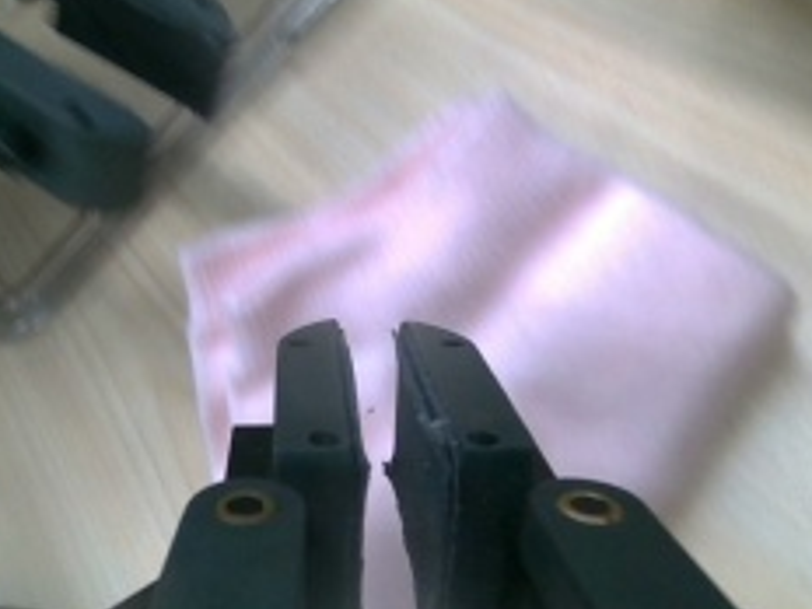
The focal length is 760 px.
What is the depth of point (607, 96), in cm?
16.0
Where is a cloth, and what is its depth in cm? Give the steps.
Position in the image: (498, 243)
Edges: (185, 272), (786, 315)
Size in the image = √((786 - 185)² + (315 - 272)²) = 603 px
True size ≈ 13.3 cm
Depth = focal length · true size / size in the image = 760 · 13.3 / 603 = 16.8 cm
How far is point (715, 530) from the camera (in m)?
0.122
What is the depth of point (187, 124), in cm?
22.4
